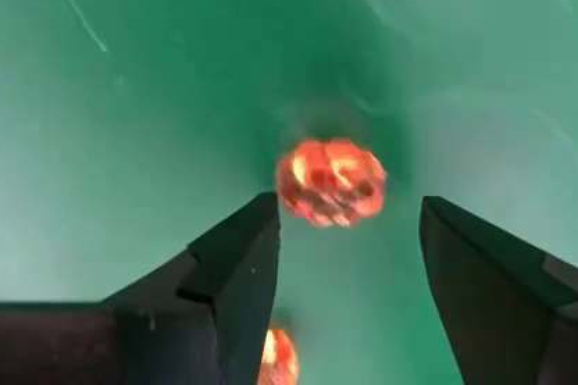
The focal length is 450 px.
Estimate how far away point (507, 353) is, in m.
0.067
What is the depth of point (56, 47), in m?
0.096
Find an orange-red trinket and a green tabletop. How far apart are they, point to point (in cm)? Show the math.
Orange-red trinket: pixel (334, 179), depth ≈ 10.6 cm
Green tabletop: pixel (70, 66), depth ≈ 9.8 cm
Gap across the image ≈ 6.4 cm
Depth gap = 10.6 − 9.8 = 0.8 cm
Total distance = √(gap across the image² + depth gap²) = √(6.4² + 0.8²) = 6.4 cm
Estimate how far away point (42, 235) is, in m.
0.118
